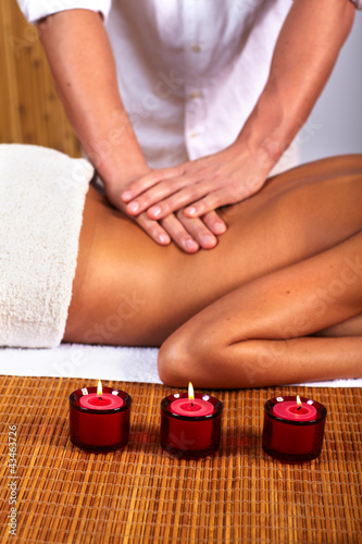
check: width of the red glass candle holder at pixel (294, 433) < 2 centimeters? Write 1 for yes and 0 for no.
0
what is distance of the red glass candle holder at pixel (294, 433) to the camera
98.6 centimeters
